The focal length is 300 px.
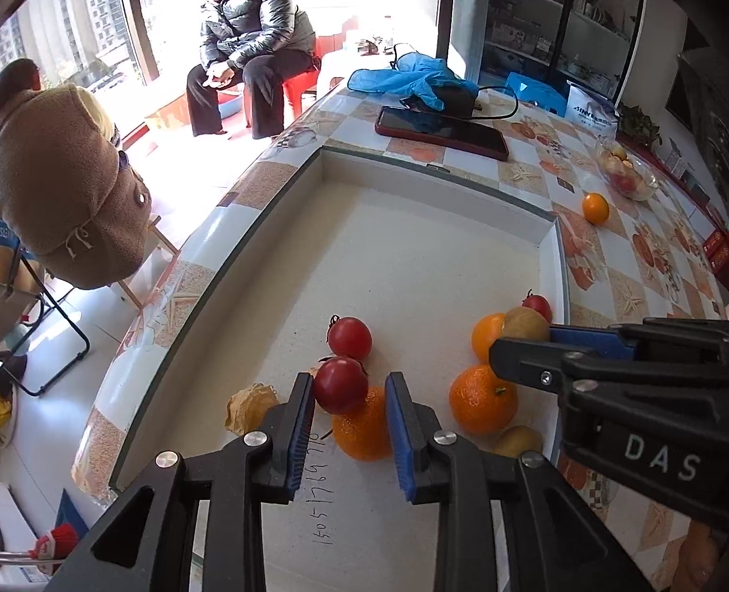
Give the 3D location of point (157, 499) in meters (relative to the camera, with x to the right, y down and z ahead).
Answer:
(-0.047, 0.046, 0.044)

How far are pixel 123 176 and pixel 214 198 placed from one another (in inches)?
22.01

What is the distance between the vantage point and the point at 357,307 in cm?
18.6

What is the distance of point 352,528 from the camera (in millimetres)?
118

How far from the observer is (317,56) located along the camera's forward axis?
1096mm

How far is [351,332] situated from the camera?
154 millimetres

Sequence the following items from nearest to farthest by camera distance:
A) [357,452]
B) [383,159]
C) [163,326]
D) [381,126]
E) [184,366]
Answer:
[357,452], [184,366], [163,326], [383,159], [381,126]

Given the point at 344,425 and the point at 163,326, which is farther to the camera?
the point at 163,326

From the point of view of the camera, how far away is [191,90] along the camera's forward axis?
3.153ft

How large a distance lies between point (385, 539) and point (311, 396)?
93mm

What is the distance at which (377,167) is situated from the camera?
0.745 ft

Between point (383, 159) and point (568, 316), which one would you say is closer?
point (568, 316)

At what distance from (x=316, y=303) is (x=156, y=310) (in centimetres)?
11.7

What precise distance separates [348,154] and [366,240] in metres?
0.08

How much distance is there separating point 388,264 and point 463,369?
0.09m

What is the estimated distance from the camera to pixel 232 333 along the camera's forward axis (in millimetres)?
170

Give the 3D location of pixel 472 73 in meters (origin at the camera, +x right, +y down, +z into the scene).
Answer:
(0.572, -1.145, 1.146)

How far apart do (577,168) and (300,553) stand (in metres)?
0.51

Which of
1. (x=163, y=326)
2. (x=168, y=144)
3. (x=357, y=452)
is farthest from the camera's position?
(x=168, y=144)

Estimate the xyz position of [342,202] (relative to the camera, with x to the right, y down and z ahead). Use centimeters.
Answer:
(-1.7, -7.7, 23.7)

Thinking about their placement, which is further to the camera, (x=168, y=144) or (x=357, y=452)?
(x=168, y=144)

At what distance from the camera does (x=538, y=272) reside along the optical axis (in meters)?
0.21

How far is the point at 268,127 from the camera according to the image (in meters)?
1.04
